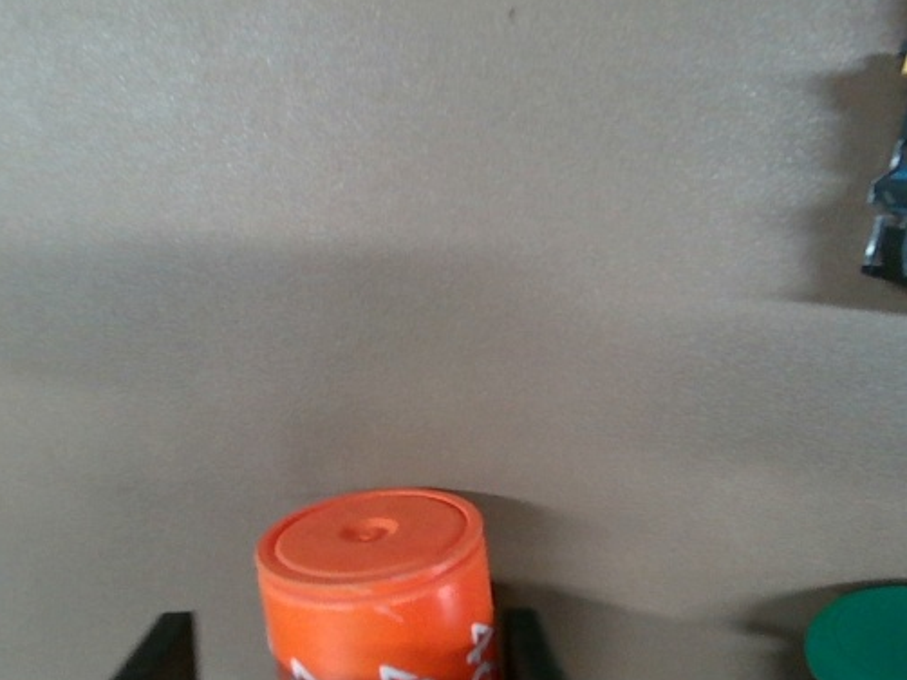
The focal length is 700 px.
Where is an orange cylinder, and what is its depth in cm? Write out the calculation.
Location: (374, 579)
Endpoints: (277, 664), (494, 637)
Size in pixels = sqrt((494 - 277)**2 + (664 - 637)**2) = 219 px
Actual size ~ 4.1 cm
Distance from the camera = focal length * actual size / size in pixels = 700 * 4.1 / 219 = 13.1 cm
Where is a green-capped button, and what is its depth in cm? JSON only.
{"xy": [888, 646], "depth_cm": 13.2}
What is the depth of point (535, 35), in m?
0.135
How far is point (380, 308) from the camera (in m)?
0.153
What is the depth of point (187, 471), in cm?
17.1
